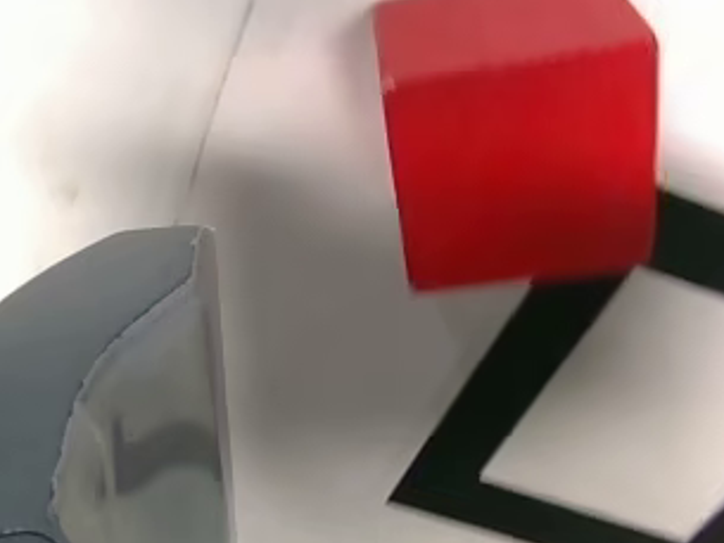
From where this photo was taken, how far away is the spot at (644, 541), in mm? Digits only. 262
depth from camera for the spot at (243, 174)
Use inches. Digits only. 7.7
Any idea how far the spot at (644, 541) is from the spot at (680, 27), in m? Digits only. 0.143
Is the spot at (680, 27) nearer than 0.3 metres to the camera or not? Yep.
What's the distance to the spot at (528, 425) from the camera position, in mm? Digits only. 238
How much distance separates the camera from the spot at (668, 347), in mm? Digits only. 226
